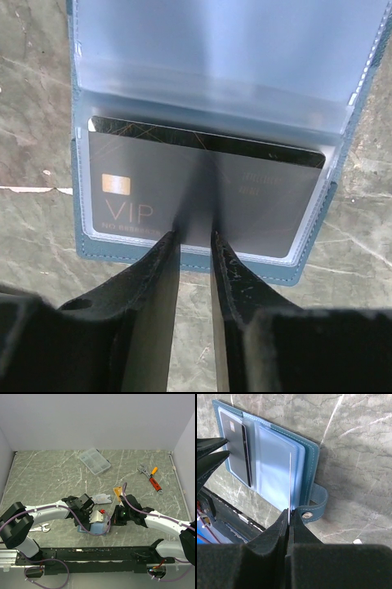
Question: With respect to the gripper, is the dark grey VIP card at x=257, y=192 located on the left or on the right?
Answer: right

